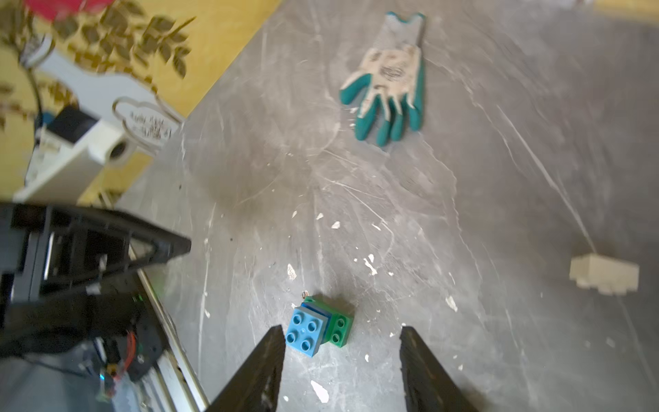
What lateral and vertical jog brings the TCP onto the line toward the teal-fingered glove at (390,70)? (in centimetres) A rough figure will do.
right 8 centimeters, up 10 centimeters
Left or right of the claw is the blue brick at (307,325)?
left
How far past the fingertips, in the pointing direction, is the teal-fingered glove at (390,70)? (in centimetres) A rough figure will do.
35 centimeters
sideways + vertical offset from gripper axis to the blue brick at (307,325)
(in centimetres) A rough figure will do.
left 3 centimeters, down 11 centimeters
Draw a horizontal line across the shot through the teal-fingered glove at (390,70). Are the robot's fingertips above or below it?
below
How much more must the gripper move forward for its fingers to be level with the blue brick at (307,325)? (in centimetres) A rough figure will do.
9 centimeters
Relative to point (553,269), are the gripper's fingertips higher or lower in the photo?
lower
